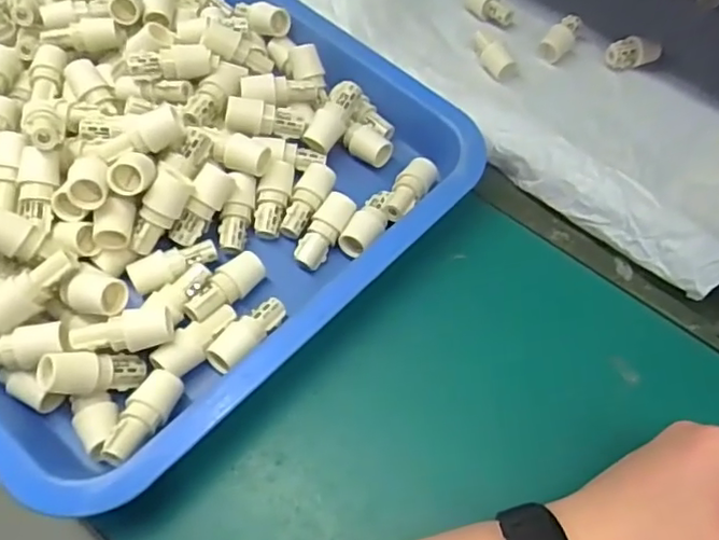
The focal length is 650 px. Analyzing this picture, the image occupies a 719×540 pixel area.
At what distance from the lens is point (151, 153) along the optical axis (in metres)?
0.403

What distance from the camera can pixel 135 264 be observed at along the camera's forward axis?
394mm

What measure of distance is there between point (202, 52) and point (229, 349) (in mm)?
204

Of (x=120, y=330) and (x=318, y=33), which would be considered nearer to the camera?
(x=120, y=330)

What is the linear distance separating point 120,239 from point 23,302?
61 mm

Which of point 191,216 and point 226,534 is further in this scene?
point 191,216

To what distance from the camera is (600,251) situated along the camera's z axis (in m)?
0.425

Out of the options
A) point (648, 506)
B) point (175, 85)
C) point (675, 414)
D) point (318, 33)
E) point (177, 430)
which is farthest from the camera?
point (318, 33)

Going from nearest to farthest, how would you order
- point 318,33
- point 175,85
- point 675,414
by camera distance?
point 675,414
point 175,85
point 318,33

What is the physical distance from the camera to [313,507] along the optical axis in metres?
0.347

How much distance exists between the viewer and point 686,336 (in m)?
0.388

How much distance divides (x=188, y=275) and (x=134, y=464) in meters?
0.113

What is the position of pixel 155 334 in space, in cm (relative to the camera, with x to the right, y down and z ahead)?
(-11.0, 3.5, 35.9)

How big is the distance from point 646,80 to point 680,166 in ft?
0.314

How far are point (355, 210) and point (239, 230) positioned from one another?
2.95 inches

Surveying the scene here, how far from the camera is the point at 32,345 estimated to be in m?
0.352

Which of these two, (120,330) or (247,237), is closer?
(120,330)

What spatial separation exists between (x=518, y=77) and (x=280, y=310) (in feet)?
0.924

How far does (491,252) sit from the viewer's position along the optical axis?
1.389 ft

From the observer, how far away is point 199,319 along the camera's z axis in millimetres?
379

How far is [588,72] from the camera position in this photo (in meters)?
0.520

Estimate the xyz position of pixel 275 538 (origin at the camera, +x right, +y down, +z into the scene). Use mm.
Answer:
(-43, 139, 340)

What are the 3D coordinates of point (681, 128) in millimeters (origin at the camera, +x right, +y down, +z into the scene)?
(246, -108, 477)
